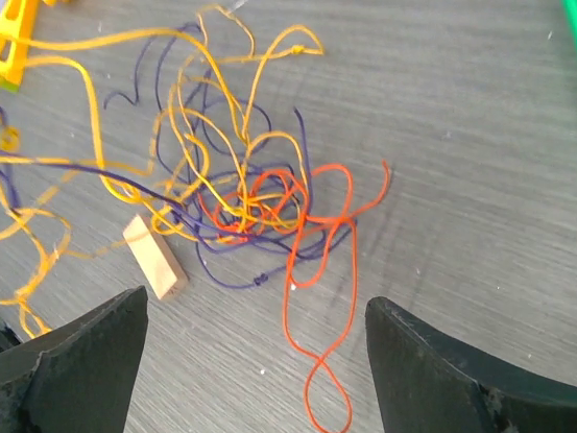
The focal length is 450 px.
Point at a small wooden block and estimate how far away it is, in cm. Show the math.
Pixel: (154, 258)
Edge pixels: (139, 263), (169, 246)
Size in pixels = √((169 − 139)² + (263 − 246)²) = 34 px
True size ≈ 2.8 cm
Distance from the camera = focal length × true size / size in pixels = 450 × 2.8 / 34 = 37.1 cm
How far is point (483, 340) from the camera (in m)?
0.238
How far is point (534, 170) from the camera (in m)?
0.237
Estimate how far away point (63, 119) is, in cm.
48.7
